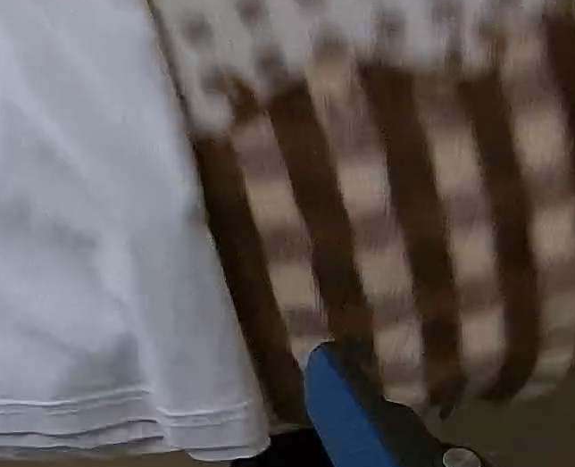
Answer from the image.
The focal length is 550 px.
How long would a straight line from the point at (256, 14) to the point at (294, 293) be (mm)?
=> 103 millimetres
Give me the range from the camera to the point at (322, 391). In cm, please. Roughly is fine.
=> 11 centimetres
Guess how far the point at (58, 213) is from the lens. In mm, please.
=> 207 millimetres
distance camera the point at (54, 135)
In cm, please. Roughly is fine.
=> 20 centimetres
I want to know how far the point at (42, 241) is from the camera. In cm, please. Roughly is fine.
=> 21 centimetres
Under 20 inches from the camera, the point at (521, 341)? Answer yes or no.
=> Yes
